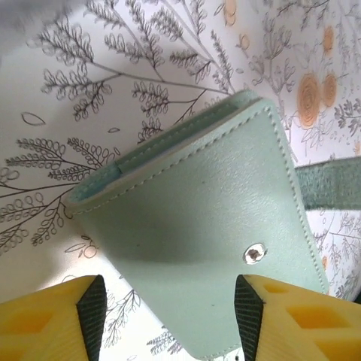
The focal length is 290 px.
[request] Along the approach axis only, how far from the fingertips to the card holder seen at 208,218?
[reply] 1.4cm
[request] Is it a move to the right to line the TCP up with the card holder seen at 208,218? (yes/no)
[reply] yes
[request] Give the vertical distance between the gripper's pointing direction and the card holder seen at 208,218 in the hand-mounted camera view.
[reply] 1.7cm up
